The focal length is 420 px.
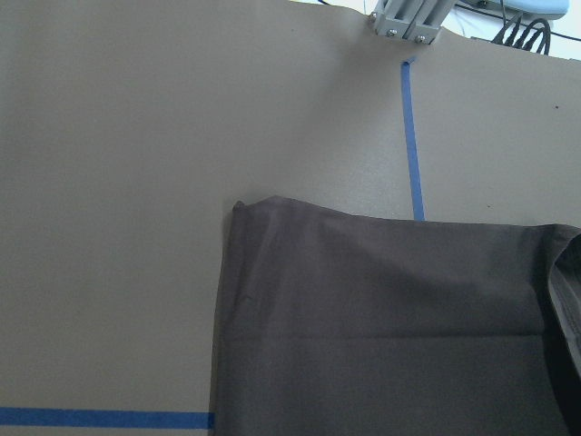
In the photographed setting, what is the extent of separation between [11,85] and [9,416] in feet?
0.817

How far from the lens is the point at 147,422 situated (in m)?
0.270

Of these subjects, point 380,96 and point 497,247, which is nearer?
point 497,247

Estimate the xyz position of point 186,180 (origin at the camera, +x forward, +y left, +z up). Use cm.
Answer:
(34.1, 8.4, 3.2)

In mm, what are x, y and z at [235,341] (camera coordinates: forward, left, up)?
(301, 39, -86)

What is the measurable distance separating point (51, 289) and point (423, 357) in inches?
10.86

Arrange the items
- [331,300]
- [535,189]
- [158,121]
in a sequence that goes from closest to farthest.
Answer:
[331,300] → [158,121] → [535,189]

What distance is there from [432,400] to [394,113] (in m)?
0.260

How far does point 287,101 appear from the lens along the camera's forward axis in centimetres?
39.4

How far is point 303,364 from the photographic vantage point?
0.305m

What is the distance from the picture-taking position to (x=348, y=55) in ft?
1.416

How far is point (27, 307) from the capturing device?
28.1cm

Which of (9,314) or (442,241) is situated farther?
(442,241)

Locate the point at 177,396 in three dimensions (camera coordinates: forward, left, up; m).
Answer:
(0.280, 0.075, -0.117)

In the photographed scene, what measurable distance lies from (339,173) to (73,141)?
21.9cm

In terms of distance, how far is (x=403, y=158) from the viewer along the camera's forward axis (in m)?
0.398

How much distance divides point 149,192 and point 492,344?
30.2 cm

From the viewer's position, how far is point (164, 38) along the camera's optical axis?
390mm

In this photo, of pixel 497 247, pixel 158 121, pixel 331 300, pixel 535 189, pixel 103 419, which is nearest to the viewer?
pixel 103 419

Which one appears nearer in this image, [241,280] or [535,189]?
[241,280]

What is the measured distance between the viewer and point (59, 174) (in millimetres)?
320

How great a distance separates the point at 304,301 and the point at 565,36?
25.19 inches

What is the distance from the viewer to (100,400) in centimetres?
27.0
